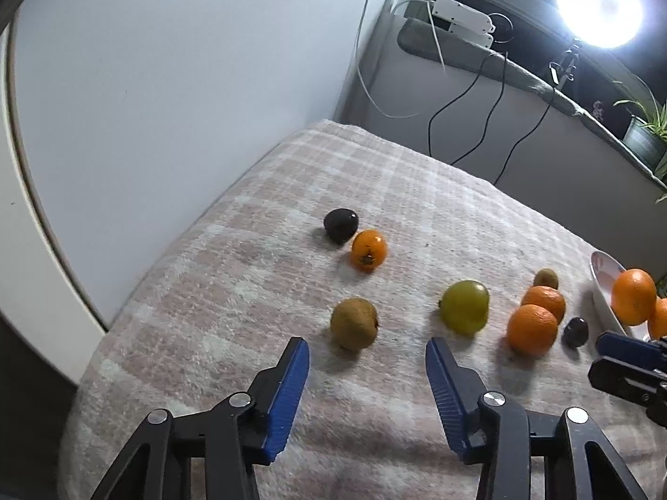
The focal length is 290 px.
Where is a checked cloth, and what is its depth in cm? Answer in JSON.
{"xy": [375, 475], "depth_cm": 10.6}
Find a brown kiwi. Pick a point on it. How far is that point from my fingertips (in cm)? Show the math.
Where the fingertips would meet: at (368, 344), depth: about 13.1 cm
Brown kiwi: at (353, 323), depth: about 13.6 cm
Forward = object depth - fingertip depth = 13.6 - 13.1 = 0.5 cm
Right of the fingertips: about -0.7 cm
Down from the fingertips: about -0.9 cm
Total distance = sqrt(forward^2 + right^2 + down^2) = sqrt(0.5^2 + (-0.7)^2 + (-0.9)^2) = 1.2 cm
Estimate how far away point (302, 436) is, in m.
0.11
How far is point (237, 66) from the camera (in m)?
0.16
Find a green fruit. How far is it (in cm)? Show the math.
Location: (465, 307)
Edge pixels: (452, 331), (479, 282)
Size in the image = sqrt((479 - 452)^2 + (331 - 282)^2) = 56 px
True size: about 3.5 cm
Depth = focal length * true size / size in the image = 290 * 3.5 / 56 = 18.1 cm
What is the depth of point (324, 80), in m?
0.34
